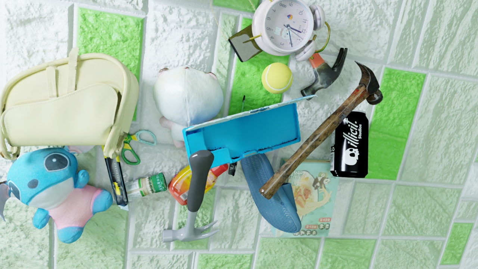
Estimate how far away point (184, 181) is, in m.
0.729
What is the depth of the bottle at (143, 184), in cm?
73.4
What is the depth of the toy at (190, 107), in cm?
68.7
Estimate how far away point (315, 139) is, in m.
0.680
